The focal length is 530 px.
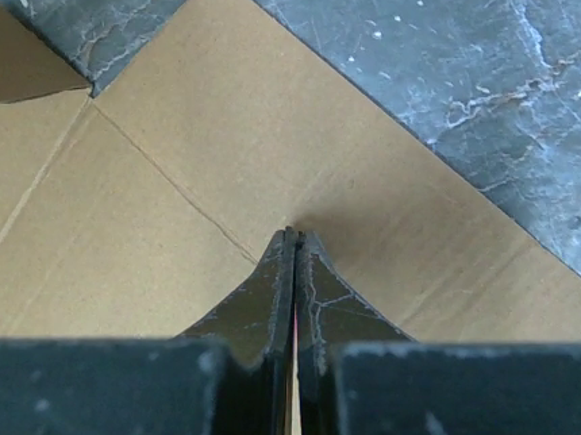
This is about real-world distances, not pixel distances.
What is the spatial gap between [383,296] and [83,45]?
12.5cm

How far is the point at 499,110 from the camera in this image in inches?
5.12

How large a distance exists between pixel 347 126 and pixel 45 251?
116mm

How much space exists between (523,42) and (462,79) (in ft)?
0.054

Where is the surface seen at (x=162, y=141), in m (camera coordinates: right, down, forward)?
(-0.040, -0.024, 0.165)

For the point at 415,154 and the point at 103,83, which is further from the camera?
the point at 103,83

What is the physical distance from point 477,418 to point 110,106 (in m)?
0.162

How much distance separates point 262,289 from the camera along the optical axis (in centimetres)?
10.1

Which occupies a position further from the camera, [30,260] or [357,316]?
[30,260]

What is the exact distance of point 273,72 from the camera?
0.489ft

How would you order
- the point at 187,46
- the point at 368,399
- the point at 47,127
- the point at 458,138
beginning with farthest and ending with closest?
the point at 47,127
the point at 187,46
the point at 458,138
the point at 368,399

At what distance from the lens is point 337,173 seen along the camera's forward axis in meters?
0.146

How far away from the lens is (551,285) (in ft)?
0.432

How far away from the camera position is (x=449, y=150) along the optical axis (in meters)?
0.136

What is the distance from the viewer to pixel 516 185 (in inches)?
5.17

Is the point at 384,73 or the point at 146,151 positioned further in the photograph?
the point at 146,151

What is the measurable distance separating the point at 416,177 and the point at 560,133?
3.6 cm

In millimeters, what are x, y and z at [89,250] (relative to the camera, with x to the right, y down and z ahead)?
(-68, 11, 180)

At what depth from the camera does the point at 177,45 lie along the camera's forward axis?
0.159 m

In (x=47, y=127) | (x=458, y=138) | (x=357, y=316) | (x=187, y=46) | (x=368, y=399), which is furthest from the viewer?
(x=47, y=127)

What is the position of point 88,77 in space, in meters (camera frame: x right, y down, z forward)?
(-0.067, -0.046, 0.172)

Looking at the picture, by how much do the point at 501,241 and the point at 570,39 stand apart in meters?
0.052

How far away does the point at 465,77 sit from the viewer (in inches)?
5.19
